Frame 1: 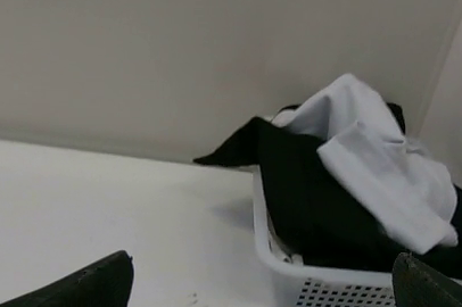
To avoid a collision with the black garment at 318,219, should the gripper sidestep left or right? left
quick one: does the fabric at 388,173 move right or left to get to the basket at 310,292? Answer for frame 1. left
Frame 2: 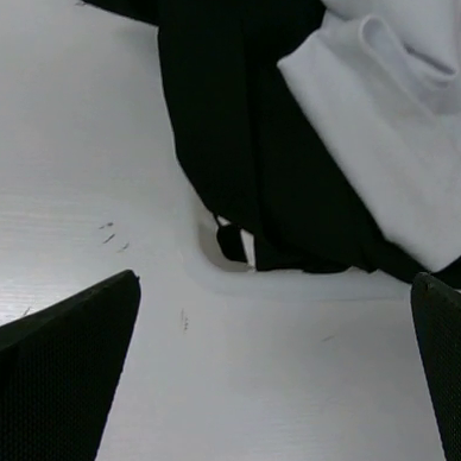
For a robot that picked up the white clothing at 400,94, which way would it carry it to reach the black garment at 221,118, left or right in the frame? left
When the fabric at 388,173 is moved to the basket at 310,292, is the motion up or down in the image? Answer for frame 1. down
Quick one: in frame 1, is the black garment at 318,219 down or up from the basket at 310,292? up
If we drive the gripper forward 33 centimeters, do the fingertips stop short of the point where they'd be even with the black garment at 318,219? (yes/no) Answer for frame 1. no
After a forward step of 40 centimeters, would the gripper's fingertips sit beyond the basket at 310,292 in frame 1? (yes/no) yes
